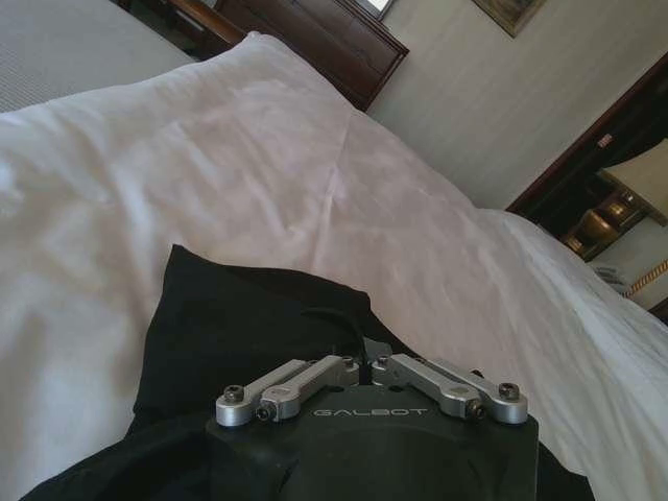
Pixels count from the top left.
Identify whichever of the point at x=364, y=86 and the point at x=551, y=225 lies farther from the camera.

the point at x=551, y=225

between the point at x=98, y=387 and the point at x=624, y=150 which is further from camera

the point at x=624, y=150

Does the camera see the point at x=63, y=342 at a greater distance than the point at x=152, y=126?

no

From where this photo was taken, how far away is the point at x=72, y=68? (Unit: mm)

782mm

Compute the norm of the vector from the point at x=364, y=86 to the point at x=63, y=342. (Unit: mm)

2808mm

